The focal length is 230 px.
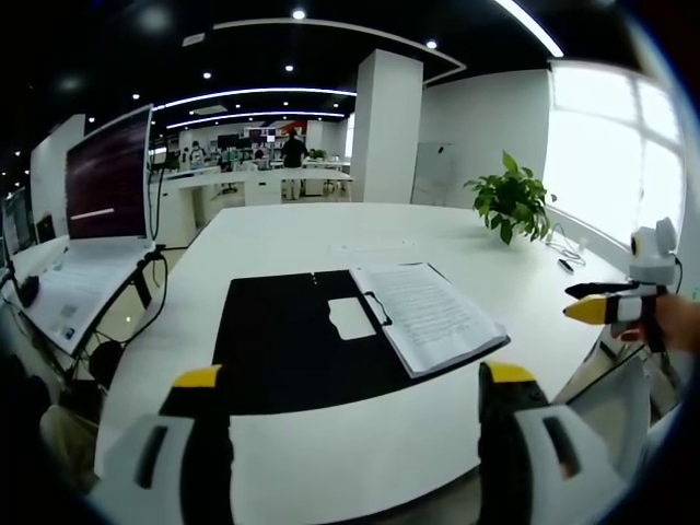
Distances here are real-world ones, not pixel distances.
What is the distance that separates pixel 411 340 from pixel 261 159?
4300 mm

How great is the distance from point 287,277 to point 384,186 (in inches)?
106.71

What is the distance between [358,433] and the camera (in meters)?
0.204

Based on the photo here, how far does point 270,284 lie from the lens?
0.460 metres

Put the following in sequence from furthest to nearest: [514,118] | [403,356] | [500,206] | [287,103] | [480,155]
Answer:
[287,103]
[480,155]
[514,118]
[500,206]
[403,356]

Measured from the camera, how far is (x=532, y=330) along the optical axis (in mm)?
355

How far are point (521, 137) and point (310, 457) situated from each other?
3.057 meters

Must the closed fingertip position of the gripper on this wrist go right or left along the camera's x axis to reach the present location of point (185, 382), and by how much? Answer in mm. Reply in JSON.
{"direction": "left", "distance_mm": 78}

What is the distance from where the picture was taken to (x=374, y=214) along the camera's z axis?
101.4cm

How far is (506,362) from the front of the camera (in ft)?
0.951

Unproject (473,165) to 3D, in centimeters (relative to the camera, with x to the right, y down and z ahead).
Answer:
(162.4, -130.7, 260.6)

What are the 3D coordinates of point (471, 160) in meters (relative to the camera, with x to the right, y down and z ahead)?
(1.619, -1.389, 2.603)

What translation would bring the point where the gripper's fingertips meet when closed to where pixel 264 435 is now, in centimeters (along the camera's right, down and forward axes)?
(-10.1, 13.3, 7.1)

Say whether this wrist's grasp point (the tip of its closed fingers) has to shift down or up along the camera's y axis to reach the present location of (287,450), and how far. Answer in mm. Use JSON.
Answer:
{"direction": "down", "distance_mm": 140}

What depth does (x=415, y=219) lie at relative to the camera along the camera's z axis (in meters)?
1.008

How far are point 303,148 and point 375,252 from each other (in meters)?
4.378

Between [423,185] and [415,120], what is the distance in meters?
1.174

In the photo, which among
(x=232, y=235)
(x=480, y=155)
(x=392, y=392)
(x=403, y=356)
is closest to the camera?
(x=392, y=392)

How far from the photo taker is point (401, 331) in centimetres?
34.7

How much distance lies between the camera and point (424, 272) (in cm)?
53.6

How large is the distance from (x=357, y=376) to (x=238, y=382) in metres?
0.159

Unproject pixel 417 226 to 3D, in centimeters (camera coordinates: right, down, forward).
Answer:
(26.2, -14.5, 90.4)

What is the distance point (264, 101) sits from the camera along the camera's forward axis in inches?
189.12

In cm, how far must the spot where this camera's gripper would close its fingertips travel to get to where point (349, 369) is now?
19.5

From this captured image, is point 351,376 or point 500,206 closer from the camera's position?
point 351,376

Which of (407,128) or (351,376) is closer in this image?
(351,376)

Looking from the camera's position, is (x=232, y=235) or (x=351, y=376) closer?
(x=351, y=376)
